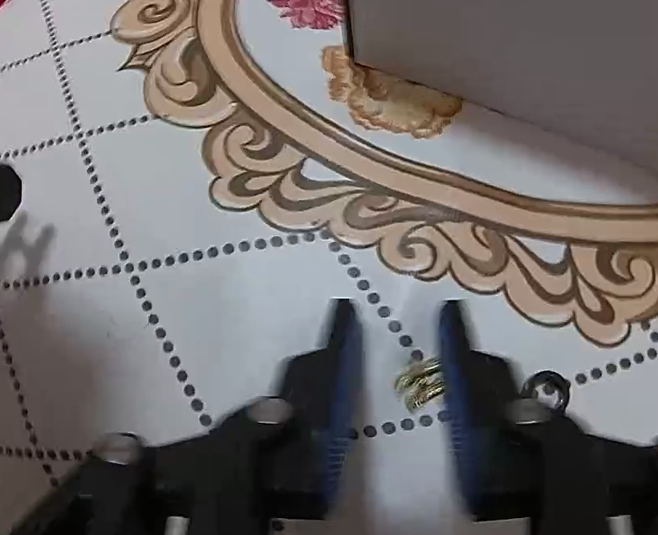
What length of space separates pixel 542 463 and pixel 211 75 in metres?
0.163

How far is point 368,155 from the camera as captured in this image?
0.150 metres

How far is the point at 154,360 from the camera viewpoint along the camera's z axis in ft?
0.441

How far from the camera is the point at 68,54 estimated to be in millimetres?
185

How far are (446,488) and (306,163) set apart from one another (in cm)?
10.2

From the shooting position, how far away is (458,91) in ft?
0.495

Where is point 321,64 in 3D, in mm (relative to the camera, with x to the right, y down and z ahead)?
(-4, -71, 164)

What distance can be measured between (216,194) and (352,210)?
43 mm

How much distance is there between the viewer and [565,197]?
0.137 m

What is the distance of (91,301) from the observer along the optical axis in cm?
14.3

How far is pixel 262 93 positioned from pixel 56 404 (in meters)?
0.124

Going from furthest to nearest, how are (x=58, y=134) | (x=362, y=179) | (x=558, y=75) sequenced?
(x=58, y=134) > (x=362, y=179) > (x=558, y=75)

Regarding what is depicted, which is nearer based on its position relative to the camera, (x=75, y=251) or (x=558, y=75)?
(x=558, y=75)

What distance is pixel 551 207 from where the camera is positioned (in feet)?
0.448

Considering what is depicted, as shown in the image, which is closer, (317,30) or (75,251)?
(75,251)

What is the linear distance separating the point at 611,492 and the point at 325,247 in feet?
0.329

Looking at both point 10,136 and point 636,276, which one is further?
point 10,136

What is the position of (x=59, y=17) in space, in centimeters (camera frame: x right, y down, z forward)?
(-13.9, -11.5, 19.6)

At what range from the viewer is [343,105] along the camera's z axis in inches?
6.19

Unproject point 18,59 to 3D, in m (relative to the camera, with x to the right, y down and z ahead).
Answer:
(-0.154, -0.091, 0.189)

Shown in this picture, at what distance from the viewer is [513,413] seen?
0.243 feet

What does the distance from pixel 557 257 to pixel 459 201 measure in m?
0.033

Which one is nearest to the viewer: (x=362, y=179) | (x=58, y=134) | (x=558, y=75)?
(x=558, y=75)
